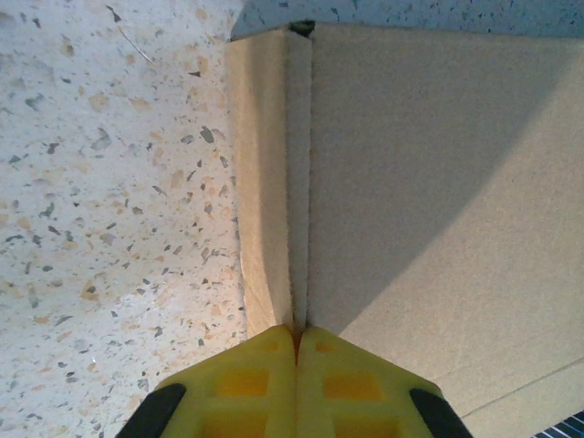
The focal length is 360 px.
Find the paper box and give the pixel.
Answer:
[429, 182]

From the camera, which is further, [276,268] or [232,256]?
[232,256]

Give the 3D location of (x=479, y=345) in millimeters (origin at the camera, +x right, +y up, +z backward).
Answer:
(72, -49, -136)

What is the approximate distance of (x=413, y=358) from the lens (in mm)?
119

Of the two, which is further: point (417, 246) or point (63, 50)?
point (417, 246)

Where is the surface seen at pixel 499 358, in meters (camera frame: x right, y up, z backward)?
(0.087, -0.059, -0.148)

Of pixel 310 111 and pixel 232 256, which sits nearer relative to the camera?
pixel 310 111

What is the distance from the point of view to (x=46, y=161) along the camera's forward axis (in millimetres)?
77

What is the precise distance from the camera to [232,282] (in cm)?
12.1

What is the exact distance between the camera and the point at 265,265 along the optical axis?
0.097 m

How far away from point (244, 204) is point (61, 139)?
0.048 meters

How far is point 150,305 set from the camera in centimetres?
10.3

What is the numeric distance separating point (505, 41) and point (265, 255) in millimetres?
81

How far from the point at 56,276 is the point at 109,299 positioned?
1.5cm

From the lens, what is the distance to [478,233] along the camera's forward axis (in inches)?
4.30

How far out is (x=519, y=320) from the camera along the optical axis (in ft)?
0.469

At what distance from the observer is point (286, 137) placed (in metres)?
0.072

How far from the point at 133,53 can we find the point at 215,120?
2.6cm
